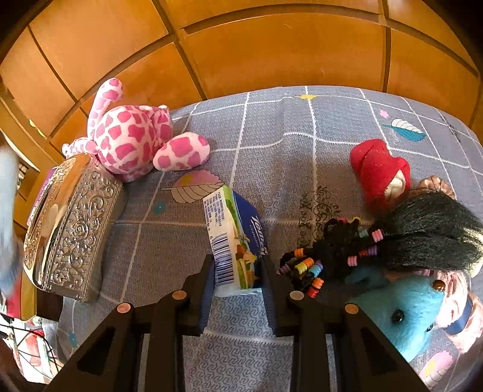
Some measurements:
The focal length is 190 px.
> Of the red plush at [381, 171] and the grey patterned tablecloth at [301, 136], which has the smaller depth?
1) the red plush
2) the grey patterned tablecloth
1
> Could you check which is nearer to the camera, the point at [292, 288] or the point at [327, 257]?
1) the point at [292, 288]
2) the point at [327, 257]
1
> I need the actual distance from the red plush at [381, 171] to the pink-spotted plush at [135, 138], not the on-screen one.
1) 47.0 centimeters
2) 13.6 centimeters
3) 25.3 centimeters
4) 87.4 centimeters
3
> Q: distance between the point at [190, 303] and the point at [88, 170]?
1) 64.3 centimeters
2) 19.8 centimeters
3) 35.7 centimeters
2
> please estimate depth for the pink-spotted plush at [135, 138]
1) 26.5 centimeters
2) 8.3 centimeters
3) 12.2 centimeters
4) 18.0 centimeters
4
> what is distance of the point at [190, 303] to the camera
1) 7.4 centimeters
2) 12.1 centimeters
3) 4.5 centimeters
1
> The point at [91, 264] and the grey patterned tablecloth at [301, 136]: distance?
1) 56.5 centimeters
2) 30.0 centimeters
2
